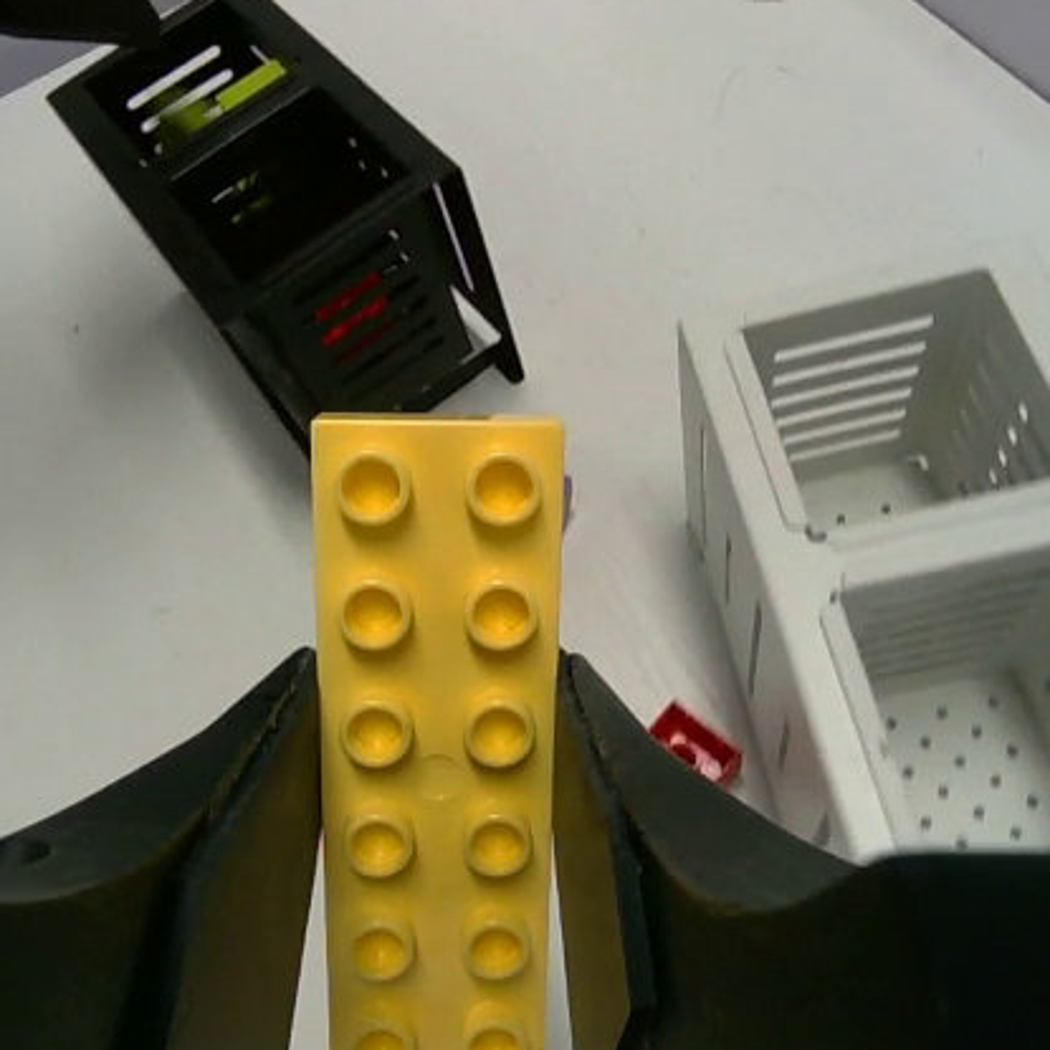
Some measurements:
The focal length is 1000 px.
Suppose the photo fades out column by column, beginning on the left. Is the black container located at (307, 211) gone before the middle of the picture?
yes

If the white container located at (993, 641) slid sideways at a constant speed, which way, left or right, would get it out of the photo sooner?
right

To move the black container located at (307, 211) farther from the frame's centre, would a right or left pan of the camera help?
right

